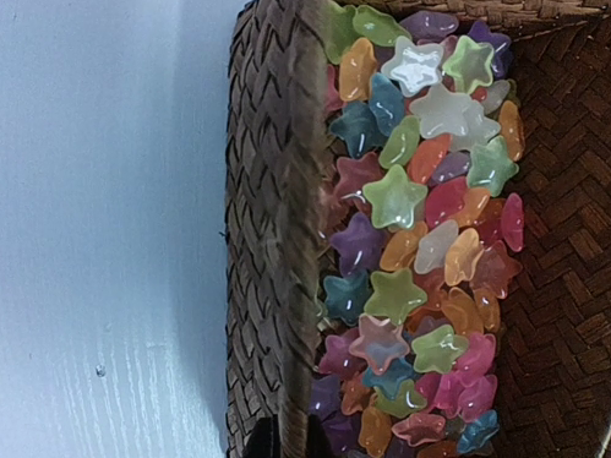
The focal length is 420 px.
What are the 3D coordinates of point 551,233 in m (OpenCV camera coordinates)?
(0.087, 0.002, 0.130)

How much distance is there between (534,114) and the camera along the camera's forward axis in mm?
132

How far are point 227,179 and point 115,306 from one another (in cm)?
5.5

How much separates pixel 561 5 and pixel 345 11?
0.069m

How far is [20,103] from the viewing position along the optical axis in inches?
4.08

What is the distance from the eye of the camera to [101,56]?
110 mm

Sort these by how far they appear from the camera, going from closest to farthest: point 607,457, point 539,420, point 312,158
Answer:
point 312,158 < point 607,457 < point 539,420

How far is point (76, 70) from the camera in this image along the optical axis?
0.355 ft

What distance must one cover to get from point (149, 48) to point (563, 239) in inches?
5.91

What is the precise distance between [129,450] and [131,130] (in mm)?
115

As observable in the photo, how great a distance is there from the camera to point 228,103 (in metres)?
0.125

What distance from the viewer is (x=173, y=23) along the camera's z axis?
0.115 m

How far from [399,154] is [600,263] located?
0.250 ft

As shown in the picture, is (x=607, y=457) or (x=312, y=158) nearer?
(x=312, y=158)

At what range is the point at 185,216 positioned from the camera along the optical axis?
0.416 feet

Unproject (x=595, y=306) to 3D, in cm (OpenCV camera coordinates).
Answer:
(9.5, 2.6, 11.3)

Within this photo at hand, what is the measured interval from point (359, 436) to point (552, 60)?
150 millimetres

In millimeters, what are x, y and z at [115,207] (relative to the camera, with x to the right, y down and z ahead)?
(-58, -6, 119)

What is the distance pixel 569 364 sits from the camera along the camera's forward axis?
0.120 meters

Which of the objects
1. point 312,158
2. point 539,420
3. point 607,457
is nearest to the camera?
point 312,158

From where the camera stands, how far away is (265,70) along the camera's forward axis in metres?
0.084

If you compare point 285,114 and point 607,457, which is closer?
point 285,114
